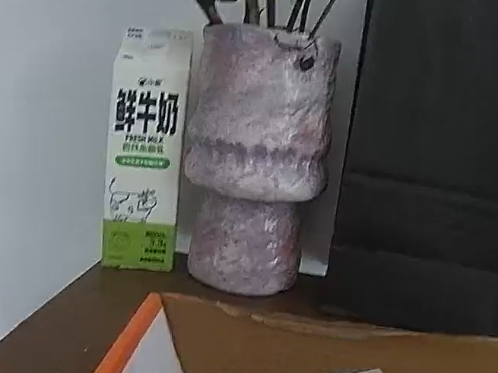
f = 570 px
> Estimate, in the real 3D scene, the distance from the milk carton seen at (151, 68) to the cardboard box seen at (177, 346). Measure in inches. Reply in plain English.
The estimated distance from the cardboard box seen at (177, 346) to the milk carton seen at (151, 68) is 10.8 inches.
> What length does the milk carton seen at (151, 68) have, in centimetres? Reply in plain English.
The physical length of the milk carton seen at (151, 68) comes to roughly 23.0 centimetres.
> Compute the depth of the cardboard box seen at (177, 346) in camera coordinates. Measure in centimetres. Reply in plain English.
From the viewpoint of this photo, the cardboard box seen at (177, 346) is 33.6 centimetres away.
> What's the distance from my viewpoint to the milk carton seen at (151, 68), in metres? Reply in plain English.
The milk carton seen at (151, 68) lies at roughly 0.484 metres from the camera.
